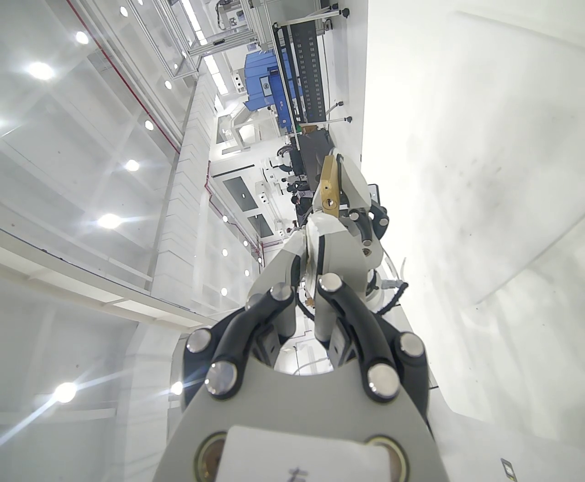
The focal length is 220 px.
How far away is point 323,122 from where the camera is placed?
9.010 feet

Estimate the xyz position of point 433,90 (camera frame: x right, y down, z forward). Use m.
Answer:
(0.174, -0.175, 0.266)

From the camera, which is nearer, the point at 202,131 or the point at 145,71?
the point at 145,71

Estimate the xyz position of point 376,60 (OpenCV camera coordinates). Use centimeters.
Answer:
(14.5, -30.0, 37.6)

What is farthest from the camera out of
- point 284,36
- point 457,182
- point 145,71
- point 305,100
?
point 145,71

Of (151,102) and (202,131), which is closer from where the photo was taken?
(151,102)

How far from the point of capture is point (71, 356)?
222.7 centimetres

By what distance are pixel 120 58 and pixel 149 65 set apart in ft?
1.964

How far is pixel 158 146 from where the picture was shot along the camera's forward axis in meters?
4.106

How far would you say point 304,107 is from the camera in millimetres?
2592

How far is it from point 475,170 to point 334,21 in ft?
10.167

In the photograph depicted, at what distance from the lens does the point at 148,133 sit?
3.922 meters

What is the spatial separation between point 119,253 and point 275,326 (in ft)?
12.775

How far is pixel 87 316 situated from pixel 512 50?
3.762 m

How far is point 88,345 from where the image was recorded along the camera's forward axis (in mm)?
2418

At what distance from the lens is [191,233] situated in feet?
13.244

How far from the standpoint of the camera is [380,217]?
21.5 cm

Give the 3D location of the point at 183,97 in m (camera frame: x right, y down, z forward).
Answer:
(-2.487, -2.964, 4.751)

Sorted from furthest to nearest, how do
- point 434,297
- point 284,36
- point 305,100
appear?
point 305,100 > point 284,36 > point 434,297

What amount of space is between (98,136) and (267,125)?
3069mm

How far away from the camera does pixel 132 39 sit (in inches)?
140.13

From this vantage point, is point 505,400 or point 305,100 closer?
point 505,400
